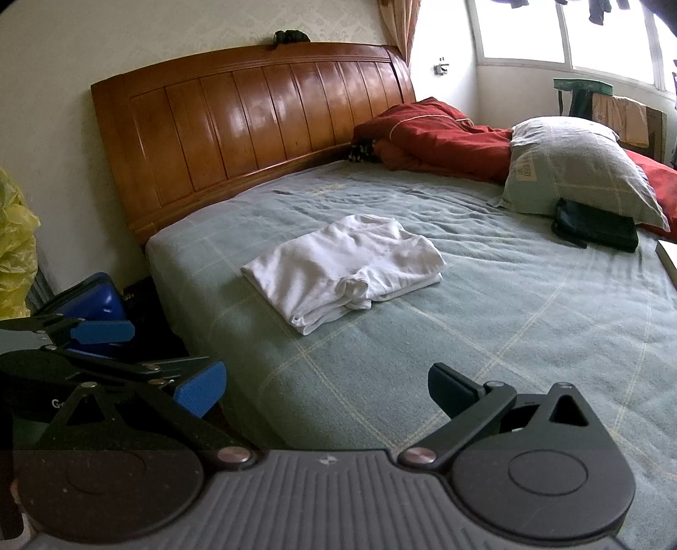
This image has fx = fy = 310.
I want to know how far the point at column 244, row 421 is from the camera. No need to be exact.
Roughly 42 cm from the viewpoint.

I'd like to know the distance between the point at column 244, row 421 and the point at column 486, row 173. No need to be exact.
~86 cm

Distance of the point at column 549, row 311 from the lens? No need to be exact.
That's 34 cm.

